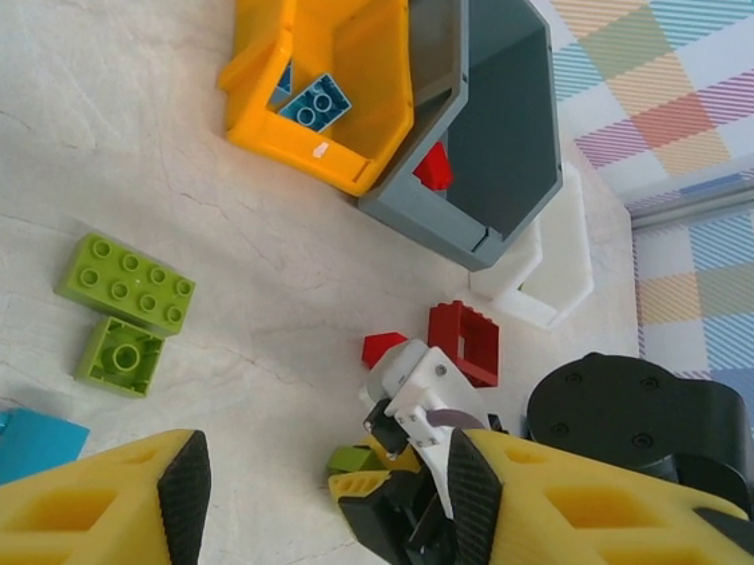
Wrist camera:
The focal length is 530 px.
Which half of the photo could be discarded by mistake without losing the blue lego @ (34,441), right or left?
Answer: right
Shifting the small red lego @ (459,330) which way, left or right in the camera view, would widen the horizontal gap between it and the blue lego @ (34,441)?
Answer: right
After releasing the small red lego @ (459,330), which way in the camera image should the wrist move to get to the green lego @ (108,278), right or left?
Answer: left
Under the rule 'ignore the green lego @ (108,278) unless it is the nearer of it and the small red lego @ (459,330) to the lens', is the green lego @ (108,278) ignored?
Answer: no
Pulled directly away from the camera, would the green lego @ (108,278) lead the way ahead of the small red lego @ (459,330)?
Answer: no
